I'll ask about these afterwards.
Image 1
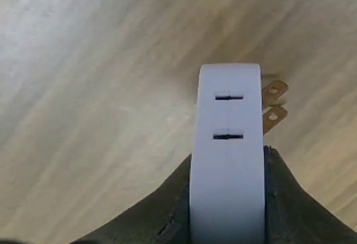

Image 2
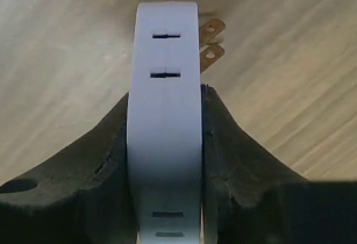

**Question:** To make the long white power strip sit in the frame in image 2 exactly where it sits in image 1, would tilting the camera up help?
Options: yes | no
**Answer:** yes

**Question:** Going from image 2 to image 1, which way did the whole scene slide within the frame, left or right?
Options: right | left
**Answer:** right

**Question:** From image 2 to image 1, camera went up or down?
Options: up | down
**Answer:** up

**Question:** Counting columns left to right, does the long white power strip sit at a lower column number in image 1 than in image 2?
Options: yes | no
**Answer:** no

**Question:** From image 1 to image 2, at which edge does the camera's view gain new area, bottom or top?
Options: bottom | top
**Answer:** bottom

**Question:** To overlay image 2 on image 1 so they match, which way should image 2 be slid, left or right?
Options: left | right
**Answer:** right

